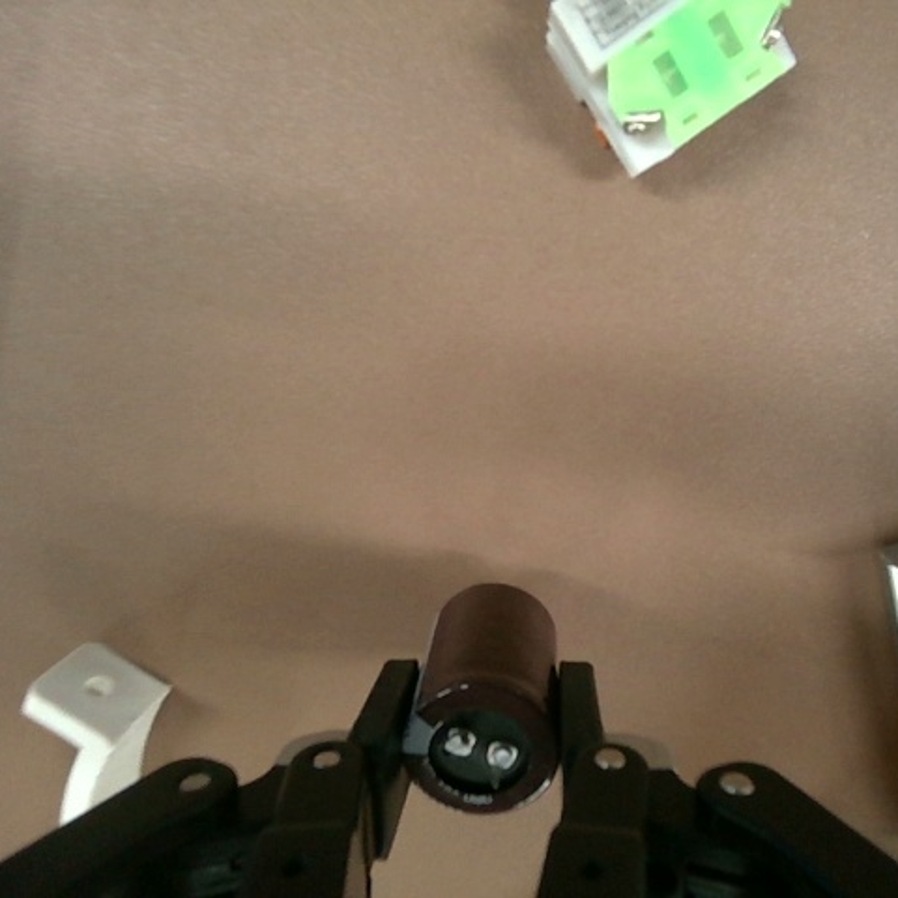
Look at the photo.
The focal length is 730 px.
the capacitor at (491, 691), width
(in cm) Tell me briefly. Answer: 2.7 centimetres, roughly.
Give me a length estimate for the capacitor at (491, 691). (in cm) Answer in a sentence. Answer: It measures roughly 4.8 centimetres.
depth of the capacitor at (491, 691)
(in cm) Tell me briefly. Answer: 13.3 centimetres, roughly.
